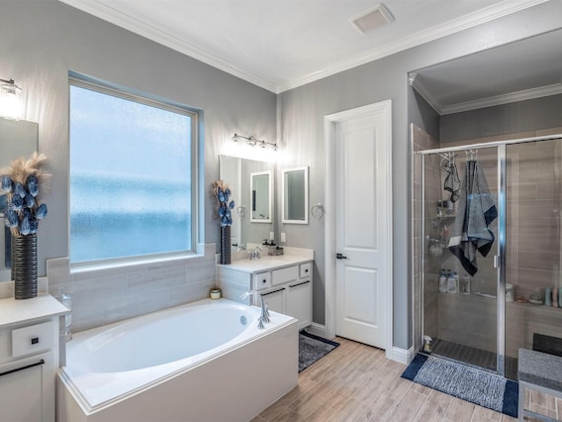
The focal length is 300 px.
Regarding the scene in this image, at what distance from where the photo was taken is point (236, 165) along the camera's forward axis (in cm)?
336

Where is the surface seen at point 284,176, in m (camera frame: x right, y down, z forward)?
(0.04, -0.42, 3.71)

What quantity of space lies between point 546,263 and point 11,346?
390cm

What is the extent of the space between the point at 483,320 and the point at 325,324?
156cm

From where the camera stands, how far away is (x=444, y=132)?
382 centimetres

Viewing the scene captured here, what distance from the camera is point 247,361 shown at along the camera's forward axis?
2.00 meters

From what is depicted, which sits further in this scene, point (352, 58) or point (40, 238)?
point (352, 58)

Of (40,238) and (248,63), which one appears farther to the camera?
(248,63)

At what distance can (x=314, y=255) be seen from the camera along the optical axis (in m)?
3.47

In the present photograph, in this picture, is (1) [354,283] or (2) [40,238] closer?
(2) [40,238]

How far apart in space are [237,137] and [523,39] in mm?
2527

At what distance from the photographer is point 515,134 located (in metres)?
3.37

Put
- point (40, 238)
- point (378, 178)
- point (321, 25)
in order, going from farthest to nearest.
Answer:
point (378, 178) → point (321, 25) → point (40, 238)

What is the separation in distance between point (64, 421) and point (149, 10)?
9.07 ft

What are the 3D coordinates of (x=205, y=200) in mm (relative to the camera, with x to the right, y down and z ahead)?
(-758, -104, 3007)

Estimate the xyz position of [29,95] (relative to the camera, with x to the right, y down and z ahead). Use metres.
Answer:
(-1.68, -0.77, 1.99)

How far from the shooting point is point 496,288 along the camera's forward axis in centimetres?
280

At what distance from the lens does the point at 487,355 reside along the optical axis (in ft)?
9.40

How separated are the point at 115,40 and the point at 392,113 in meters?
2.46

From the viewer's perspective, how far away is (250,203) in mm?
3532

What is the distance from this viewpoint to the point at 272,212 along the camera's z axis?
12.3ft

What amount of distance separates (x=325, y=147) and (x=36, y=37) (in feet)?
8.41

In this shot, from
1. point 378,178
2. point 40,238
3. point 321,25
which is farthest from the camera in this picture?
point 378,178
